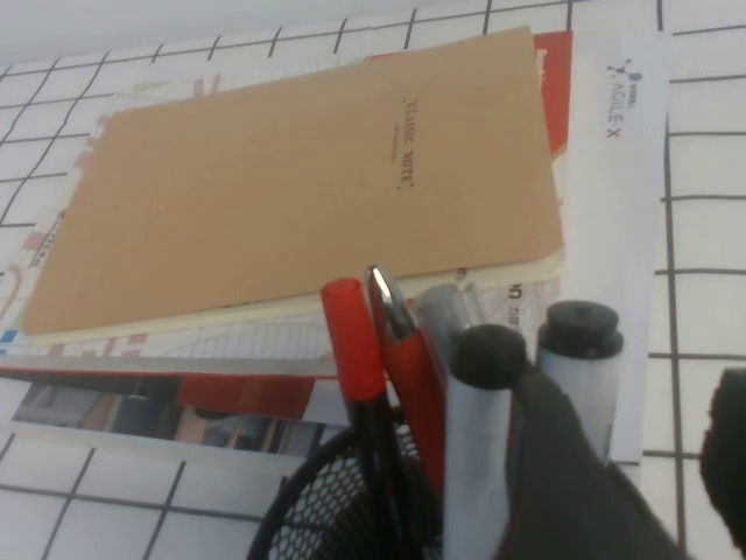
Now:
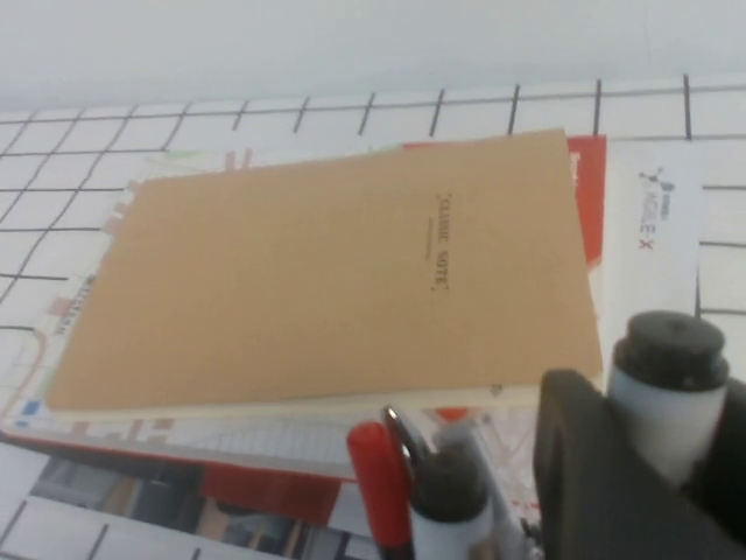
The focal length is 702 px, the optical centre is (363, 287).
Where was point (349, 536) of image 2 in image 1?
[323, 426]
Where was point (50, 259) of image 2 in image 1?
[29, 204]
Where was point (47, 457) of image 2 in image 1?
[28, 384]
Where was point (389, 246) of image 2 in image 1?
[354, 152]
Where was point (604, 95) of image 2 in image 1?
[576, 0]
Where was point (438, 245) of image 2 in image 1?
[404, 147]
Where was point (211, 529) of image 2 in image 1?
[190, 434]
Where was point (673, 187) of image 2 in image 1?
[640, 77]
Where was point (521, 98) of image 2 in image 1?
[494, 10]
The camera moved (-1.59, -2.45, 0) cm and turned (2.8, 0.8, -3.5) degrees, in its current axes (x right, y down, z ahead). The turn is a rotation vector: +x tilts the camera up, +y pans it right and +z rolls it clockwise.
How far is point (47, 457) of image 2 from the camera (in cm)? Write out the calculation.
Same point in image 1: (28, 384)
Lens distortion: small
With the camera's turn undone = (28, 384) rotated by (-2.8, -0.8, 3.5) degrees = (7, 399)
Disparity in y = 399 − 457 = -58 px
Pixels from centre = 399 − 287 = 112 px
Depth = (focal length × move down − pixels from centre × move ahead) ÷ disparity = (702 × (-2.45) − 112 × 0) ÷ (-58) = (-1719.9 − 0) ÷ (-58) = -1719.9 ÷ (-58) = 29.7 cm
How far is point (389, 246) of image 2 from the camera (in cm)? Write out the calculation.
Same point in image 1: (354, 152)
Lens distortion: small
With the camera's turn undone = (354, 152) rotated by (-2.8, -0.8, 3.5) degrees = (351, 187)
Disparity in y = 187 − 246 = -59 px
Pixels from centre = 187 − 287 = -100 px
Depth = (focal length × move down − pixels from centre × move ahead) ÷ disparity = (702 × (-2.45) − (-100) × 0) ÷ (-59) = (-1719.9 − 0) ÷ (-59) = -1719.9 ÷ (-59) = 29.2 cm
